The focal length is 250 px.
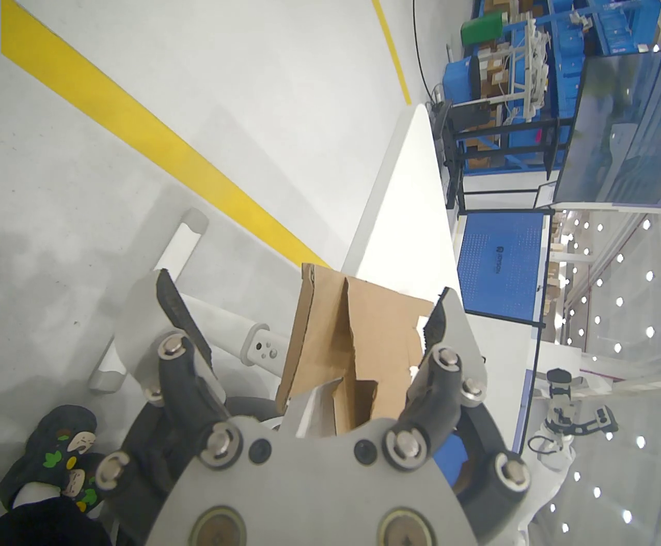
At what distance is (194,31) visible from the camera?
1.961 ft

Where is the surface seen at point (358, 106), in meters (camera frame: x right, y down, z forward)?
(0.223, -0.886, 1.257)

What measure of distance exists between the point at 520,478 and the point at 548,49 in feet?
13.073

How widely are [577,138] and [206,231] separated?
265.0 cm

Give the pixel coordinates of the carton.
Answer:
(342, 342)

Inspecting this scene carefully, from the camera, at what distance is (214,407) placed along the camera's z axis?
7.0cm

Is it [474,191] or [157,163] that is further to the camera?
[474,191]

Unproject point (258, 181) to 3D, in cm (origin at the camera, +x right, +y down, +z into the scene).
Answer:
(-19.5, -32.4, 83.4)

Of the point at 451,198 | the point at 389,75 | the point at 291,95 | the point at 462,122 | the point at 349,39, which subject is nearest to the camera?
the point at 291,95

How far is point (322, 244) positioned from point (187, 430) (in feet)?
3.669

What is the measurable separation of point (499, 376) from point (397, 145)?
3.496 m

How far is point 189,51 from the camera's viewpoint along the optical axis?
0.601m

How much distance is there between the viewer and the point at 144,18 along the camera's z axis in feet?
1.662

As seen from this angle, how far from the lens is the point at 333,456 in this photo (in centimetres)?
5.7

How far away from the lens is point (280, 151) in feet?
2.918

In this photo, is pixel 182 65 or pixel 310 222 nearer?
pixel 182 65

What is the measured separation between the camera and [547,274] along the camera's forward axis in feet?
9.503

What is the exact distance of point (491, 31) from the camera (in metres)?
2.755
